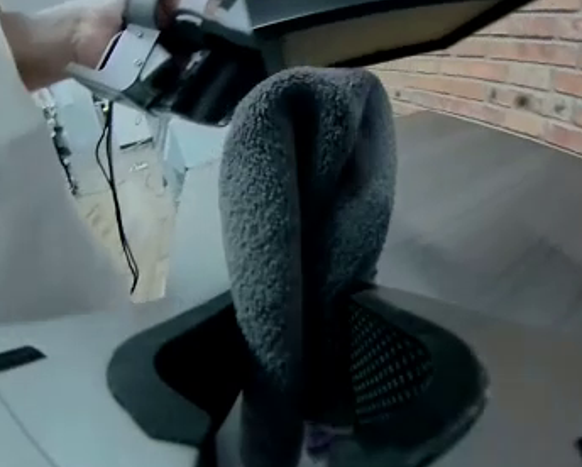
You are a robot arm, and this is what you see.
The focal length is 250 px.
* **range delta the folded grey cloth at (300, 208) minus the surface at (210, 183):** -21 inches
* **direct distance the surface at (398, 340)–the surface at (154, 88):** 9 inches
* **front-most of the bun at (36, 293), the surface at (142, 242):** bun not found
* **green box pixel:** not in frame
